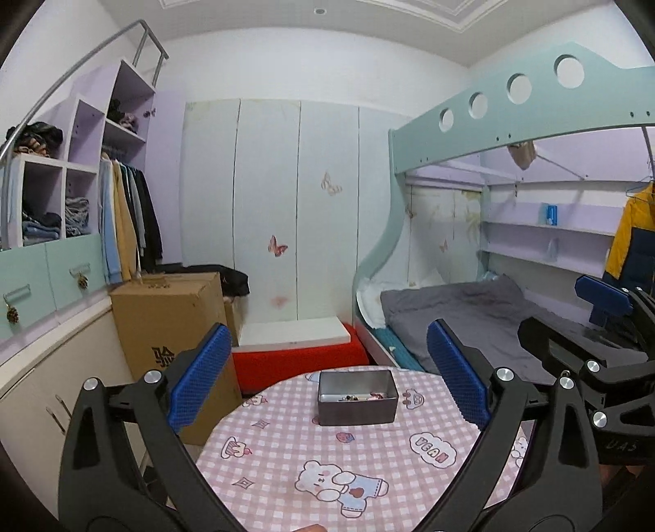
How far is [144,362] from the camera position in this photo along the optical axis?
0.76 meters

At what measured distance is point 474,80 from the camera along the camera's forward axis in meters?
1.70

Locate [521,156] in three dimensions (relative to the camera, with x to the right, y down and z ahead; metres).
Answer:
(0.714, -0.357, 0.692)

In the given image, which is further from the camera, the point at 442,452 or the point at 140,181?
the point at 140,181

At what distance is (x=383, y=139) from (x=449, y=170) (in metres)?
0.55

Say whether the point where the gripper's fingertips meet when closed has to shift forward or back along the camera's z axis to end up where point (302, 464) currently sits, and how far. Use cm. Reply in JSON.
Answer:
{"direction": "forward", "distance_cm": 15.7}

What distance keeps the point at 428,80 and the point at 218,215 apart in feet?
6.25

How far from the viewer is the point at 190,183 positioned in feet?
4.41

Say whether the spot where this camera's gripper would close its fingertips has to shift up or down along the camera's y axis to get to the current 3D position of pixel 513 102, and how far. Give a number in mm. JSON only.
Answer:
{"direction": "up", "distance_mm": 554}

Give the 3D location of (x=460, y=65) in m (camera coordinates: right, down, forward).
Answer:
(1.232, -1.763, 1.665)

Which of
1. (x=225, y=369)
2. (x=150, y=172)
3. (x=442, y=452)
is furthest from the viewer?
(x=150, y=172)

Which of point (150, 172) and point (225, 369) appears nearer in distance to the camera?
point (225, 369)

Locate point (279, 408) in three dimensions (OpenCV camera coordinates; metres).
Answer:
(-0.099, 0.309, 0.425)

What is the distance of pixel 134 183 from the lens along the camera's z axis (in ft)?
3.30

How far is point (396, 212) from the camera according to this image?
162.6cm

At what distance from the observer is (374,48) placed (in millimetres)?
1481

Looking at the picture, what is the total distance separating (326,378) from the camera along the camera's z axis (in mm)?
462

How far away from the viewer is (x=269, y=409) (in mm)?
418

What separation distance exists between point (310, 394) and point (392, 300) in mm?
1031

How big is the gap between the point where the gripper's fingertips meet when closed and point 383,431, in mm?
374

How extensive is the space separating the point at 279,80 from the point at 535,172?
1.86 meters

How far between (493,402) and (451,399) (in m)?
0.49

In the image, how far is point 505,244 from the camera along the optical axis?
160.4cm

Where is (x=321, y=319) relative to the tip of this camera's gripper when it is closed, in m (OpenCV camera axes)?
(-0.050, 0.405, 1.490)

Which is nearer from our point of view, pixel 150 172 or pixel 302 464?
pixel 302 464

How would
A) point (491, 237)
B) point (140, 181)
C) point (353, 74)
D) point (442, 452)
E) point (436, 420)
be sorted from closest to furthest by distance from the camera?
point (442, 452) → point (436, 420) → point (140, 181) → point (353, 74) → point (491, 237)

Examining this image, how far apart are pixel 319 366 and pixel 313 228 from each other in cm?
82.1
